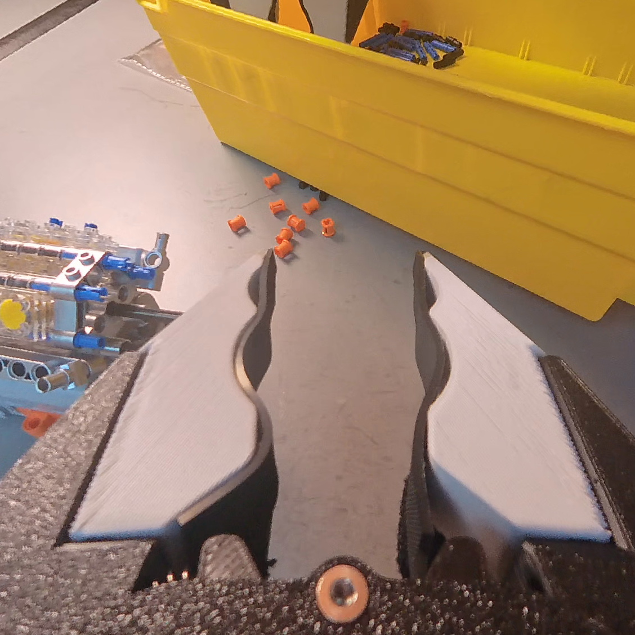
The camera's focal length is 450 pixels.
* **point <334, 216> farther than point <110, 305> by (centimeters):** 10
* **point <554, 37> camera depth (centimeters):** 29
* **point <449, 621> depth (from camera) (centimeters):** 5
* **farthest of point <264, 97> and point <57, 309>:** point <264, 97>
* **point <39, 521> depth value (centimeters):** 7
